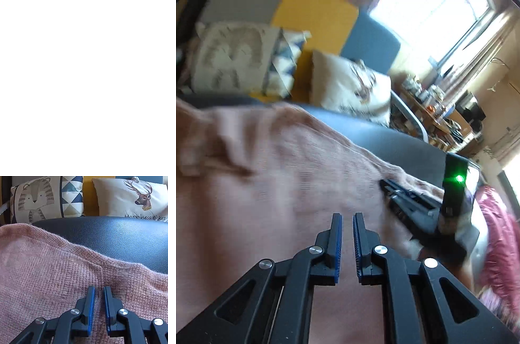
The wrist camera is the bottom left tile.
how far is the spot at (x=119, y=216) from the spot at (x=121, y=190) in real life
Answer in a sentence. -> A string stretched from the spot at (x=121, y=190) to the spot at (x=119, y=216) would measure 14.8 centimeters.
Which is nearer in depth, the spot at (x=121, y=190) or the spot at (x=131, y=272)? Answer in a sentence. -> Between the spot at (x=121, y=190) and the spot at (x=131, y=272), the lens is nearest to the spot at (x=131, y=272).
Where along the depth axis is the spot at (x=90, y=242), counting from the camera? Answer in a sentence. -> The range from the camera to the spot at (x=90, y=242) is 18.0 centimeters.
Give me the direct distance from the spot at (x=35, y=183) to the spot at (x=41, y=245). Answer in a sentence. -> The actual distance between the spot at (x=35, y=183) and the spot at (x=41, y=245) is close to 60.6 centimeters.
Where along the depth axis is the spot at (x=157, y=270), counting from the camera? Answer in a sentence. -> From the viewpoint of this photo, the spot at (x=157, y=270) is 14.1 centimeters away.
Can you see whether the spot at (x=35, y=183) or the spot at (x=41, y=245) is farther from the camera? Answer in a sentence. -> Between the spot at (x=35, y=183) and the spot at (x=41, y=245), the greater distance from the camera belongs to the spot at (x=35, y=183).
